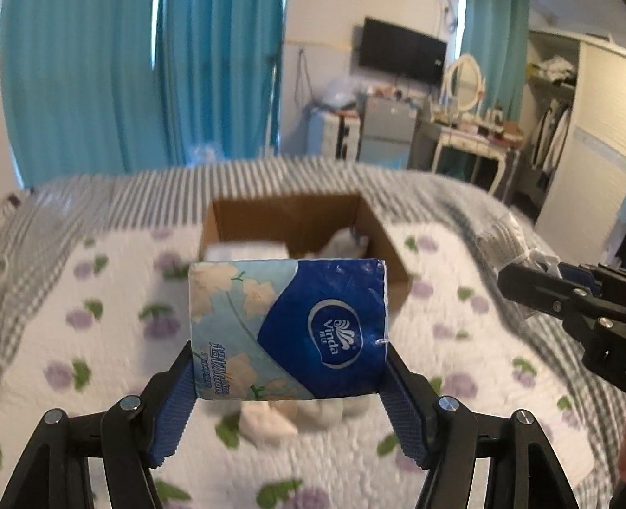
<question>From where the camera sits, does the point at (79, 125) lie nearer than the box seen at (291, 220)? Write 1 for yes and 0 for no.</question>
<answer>0</answer>
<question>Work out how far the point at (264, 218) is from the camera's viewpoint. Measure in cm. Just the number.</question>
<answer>40.2</answer>
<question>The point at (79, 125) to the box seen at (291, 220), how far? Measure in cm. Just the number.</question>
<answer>118.4</answer>
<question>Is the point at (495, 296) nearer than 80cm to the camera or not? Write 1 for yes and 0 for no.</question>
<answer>1</answer>
